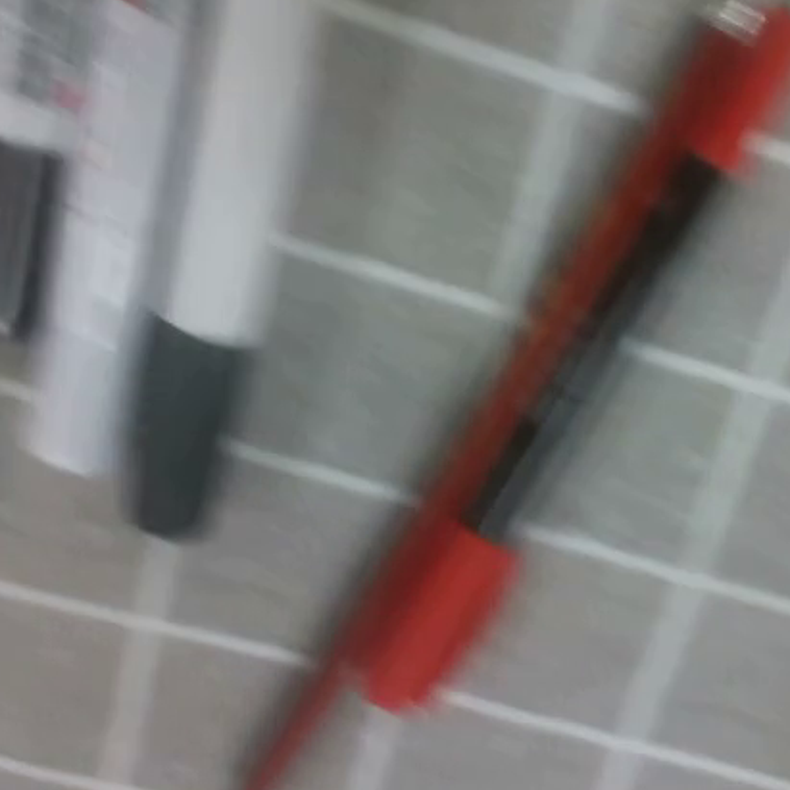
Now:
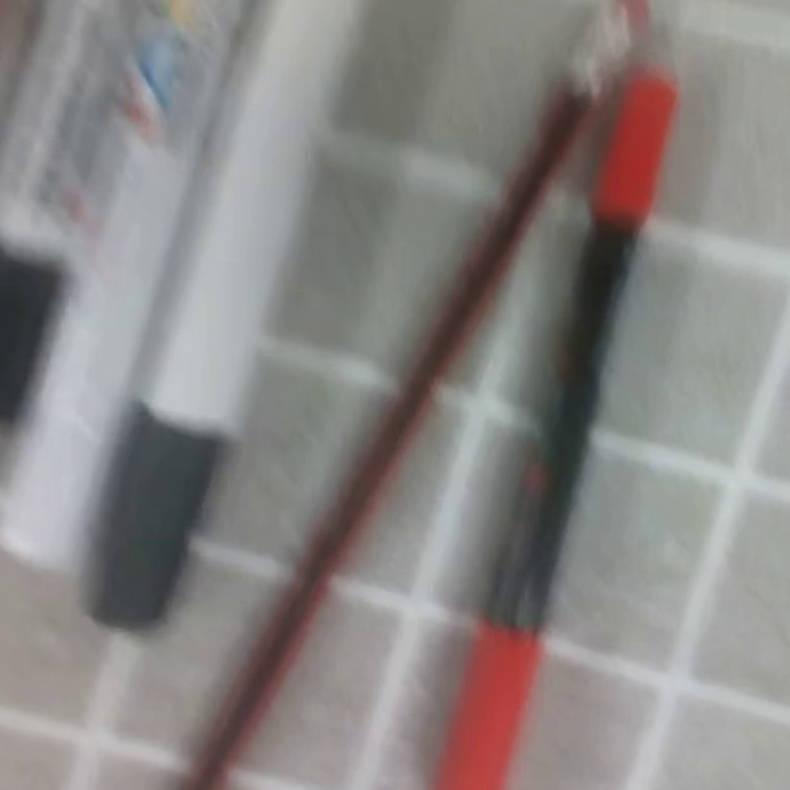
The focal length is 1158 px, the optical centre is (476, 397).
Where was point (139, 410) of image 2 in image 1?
[155, 321]
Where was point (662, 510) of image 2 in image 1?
[687, 410]
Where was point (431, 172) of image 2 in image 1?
[462, 55]
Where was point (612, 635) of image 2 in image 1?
[631, 523]
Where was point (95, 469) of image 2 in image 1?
[119, 381]
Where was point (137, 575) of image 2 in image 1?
[169, 483]
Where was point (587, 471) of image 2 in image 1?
[615, 373]
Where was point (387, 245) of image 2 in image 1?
[413, 137]
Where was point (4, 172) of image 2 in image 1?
out of view
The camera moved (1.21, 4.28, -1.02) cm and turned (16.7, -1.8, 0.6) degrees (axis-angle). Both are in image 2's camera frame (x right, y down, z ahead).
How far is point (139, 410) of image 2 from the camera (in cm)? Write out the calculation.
Same point in image 1: (155, 321)
Lens distortion: small
With the camera's turn undone = (155, 321) rotated by (-16.7, 1.8, -0.6) degrees = (188, 666)
Parallax in y = 666 − 410 = 256 px
Pixels from centre = 666 − 397 = 269 px
Depth = (focal length × move down − pixels from centre × move ahead) ÷ parallax = (1158 × 4.28 − 269 × (-1.02)) ÷ 256 = (4956.24 − (-274.38)) ÷ 256 = 5230.62 ÷ 256 = 20.4 cm
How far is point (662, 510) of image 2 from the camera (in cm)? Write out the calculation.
Same point in image 1: (687, 410)
Lens distortion: small
With the camera's turn undone = (687, 410) rotated by (-16.7, 1.8, -0.6) degrees = (738, 757)
Parallax in y = 757 − 510 = 247 px
Pixels from centre = 757 − 397 = 360 px
Depth = (focal length × move down − pixels from centre × move ahead) ÷ parallax = (1158 × 4.28 − 360 × (-1.02)) ÷ 247 = (4956.24 − (-367.2)) ÷ 247 = 5323.44 ÷ 247 = 21.6 cm
